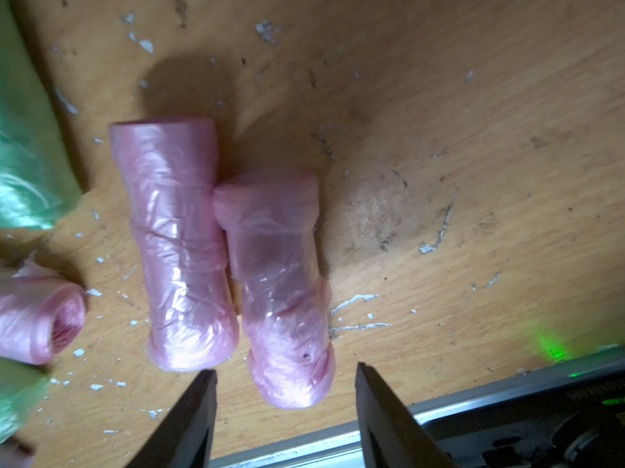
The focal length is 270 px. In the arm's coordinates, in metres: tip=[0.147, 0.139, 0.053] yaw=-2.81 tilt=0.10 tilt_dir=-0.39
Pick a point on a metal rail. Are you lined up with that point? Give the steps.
Metal rail: at (305, 452)
Where the gripper would land: (284, 350)
Gap right in the image ≈ 0.014 m
Gap up in the image ≈ -0.124 m
Image right, in the arm's axes = (cos(yaw), sin(yaw)) = (cos(-2.81), sin(-2.81)) = (-0.946, -0.326)
Image up, in the arm's axes = (-sin(yaw), cos(yaw)) = (0.326, -0.946)
Move = gap right * image right + gap up * image up = 0.014 * (-0.946, -0.326) + (-0.124) * (0.326, -0.946) = (-0.054, 0.113) m
New position = tip + move = (0.147, 0.139) + (-0.054, 0.113) = (0.093, 0.252) m
Distance to move = sqrt((-0.054)^2 + 0.113^2) = 0.125 m
Lined up (within 0.02 m)? 0.125 >= 0.02, so no
